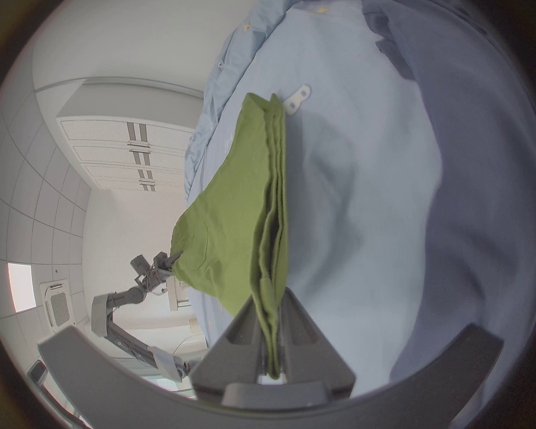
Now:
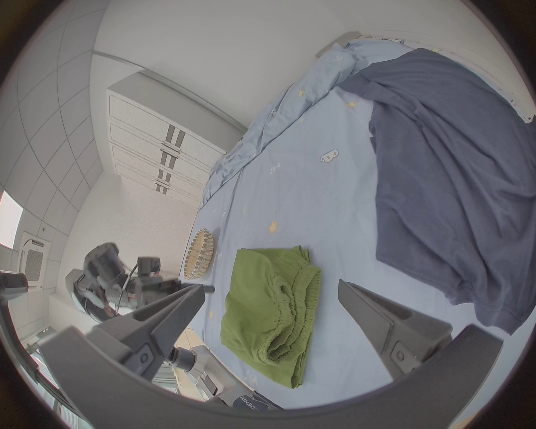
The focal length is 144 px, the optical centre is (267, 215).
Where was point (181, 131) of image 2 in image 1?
[141, 125]
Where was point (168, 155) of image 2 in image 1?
[140, 153]
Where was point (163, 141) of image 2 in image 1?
[128, 142]
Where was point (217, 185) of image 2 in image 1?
[191, 171]
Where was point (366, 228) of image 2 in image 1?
[386, 310]
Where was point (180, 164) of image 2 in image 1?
[155, 157]
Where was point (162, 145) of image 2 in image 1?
[129, 146]
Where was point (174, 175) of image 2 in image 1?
[154, 170]
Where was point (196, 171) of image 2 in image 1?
[174, 159]
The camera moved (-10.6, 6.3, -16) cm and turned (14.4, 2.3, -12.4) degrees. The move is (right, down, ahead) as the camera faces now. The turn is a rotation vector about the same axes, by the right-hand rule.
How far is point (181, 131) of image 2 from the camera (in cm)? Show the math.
In image 1: (141, 125)
Lens distortion: too large to triangulate
Depth by eye ≈ 117.8 cm
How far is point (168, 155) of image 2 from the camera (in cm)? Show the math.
In image 1: (140, 153)
Lens distortion: too large to triangulate
Depth by eye ≈ 143.6 cm
